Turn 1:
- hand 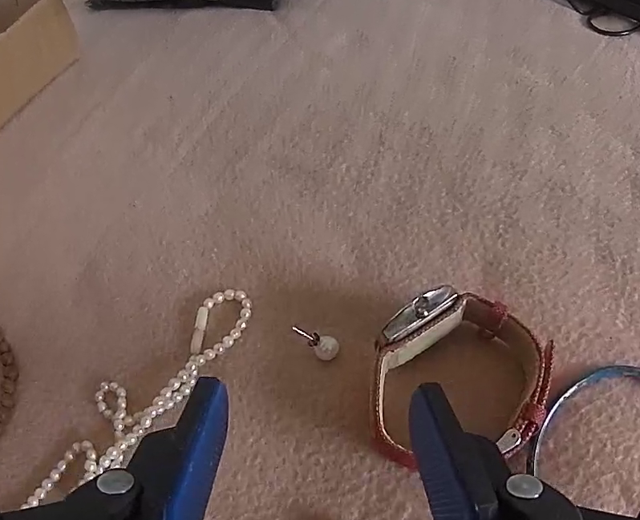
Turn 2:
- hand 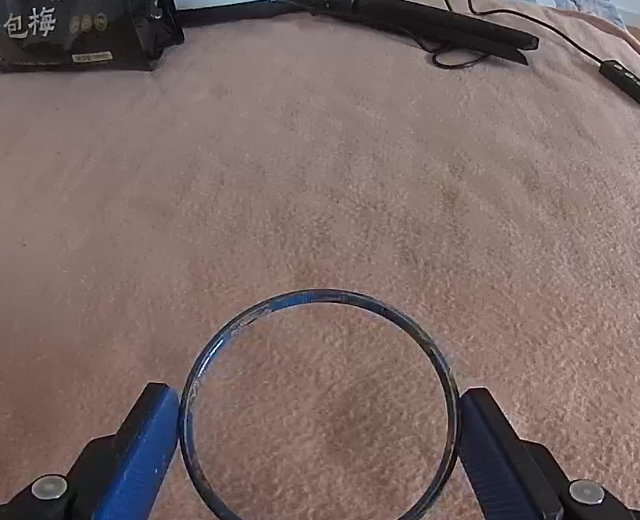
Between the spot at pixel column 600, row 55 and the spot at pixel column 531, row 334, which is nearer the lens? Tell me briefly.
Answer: The spot at pixel column 531, row 334.
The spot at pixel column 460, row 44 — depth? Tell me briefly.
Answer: Roughly 15.0 inches.
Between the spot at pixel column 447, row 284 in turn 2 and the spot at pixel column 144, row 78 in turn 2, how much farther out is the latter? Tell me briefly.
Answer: My estimate is 6.3 inches.
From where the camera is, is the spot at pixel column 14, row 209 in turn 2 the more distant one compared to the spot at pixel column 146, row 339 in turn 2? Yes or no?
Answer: yes
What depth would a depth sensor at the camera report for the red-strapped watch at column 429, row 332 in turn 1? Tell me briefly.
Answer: Roughly 6.1 inches.
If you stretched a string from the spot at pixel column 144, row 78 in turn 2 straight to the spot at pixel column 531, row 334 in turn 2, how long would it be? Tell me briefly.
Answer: Roughly 13.9 inches.
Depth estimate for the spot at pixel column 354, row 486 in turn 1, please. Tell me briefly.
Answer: I'd estimate 5.6 inches.
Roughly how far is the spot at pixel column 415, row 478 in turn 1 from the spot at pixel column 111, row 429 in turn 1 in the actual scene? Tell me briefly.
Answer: approx 4.3 inches
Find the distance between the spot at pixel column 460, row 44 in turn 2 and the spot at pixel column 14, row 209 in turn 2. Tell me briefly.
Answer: Straight line: 14.5 inches.
